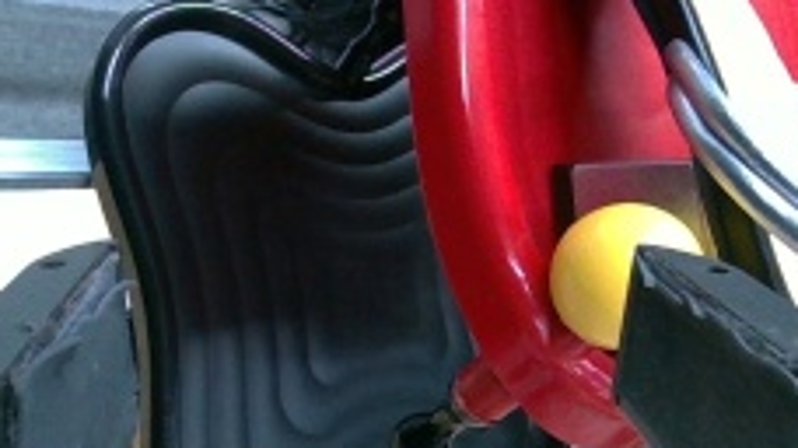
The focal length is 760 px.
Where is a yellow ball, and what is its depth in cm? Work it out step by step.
Pixel: (603, 236)
Opposite edges: (564, 319), (657, 210)
Apparent span = √((657 − 564)² + (319 − 210)²) = 143 px
True span ≈ 3.0 cm
Distance from the camera = focal length × true span ÷ apparent span = 760 × 3.0 ÷ 143 = 15.9 cm
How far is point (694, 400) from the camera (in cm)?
9.0
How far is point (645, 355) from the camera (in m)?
0.101
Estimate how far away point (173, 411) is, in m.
0.332
